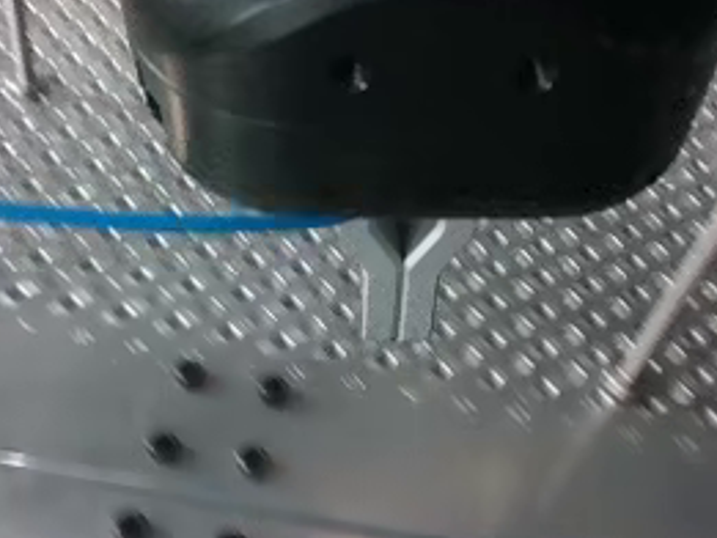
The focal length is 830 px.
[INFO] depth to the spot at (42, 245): 32.8 centimetres.
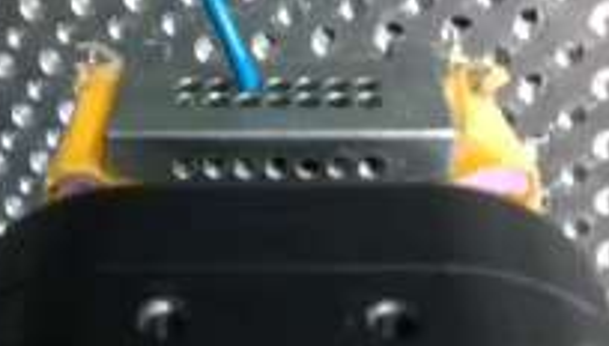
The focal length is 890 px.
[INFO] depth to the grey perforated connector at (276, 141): 11.8 centimetres.
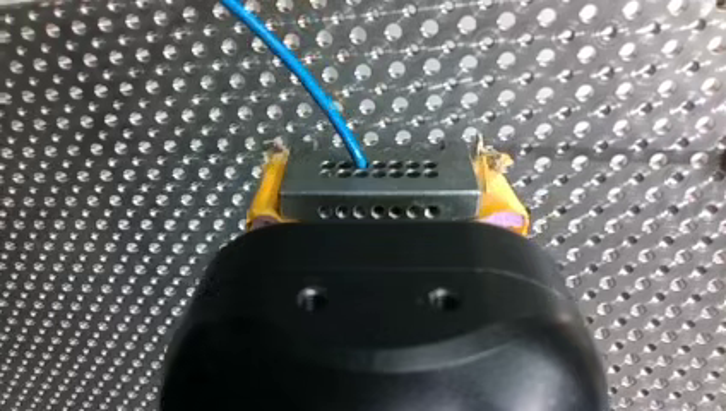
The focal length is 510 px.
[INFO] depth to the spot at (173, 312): 42.6 centimetres.
